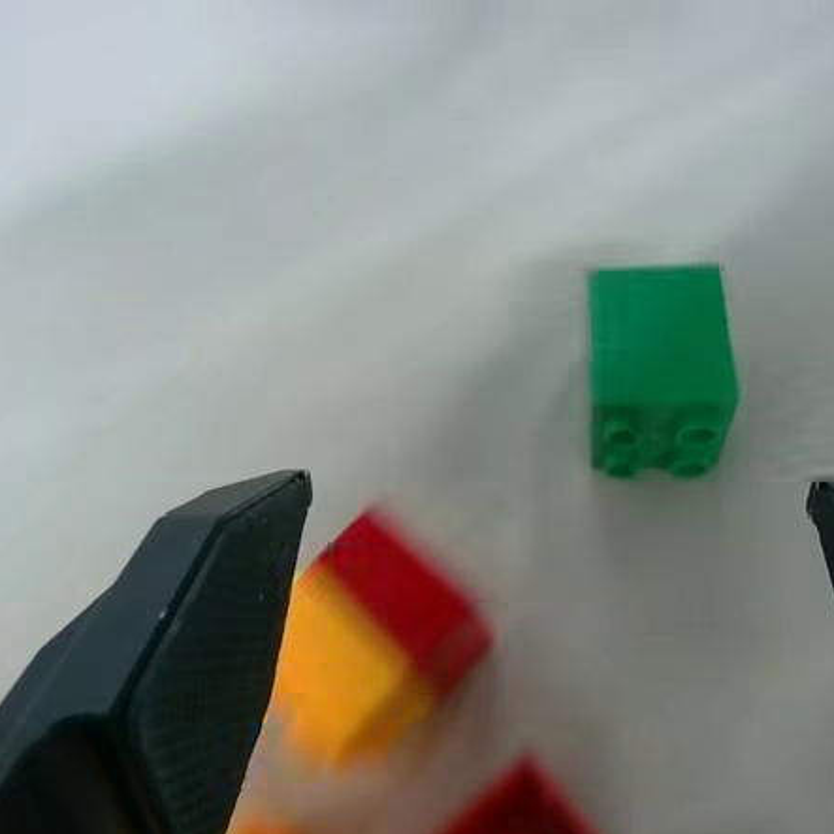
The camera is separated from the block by 168 millimetres.
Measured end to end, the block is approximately 50 millimetres.
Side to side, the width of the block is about 32 millimetres.
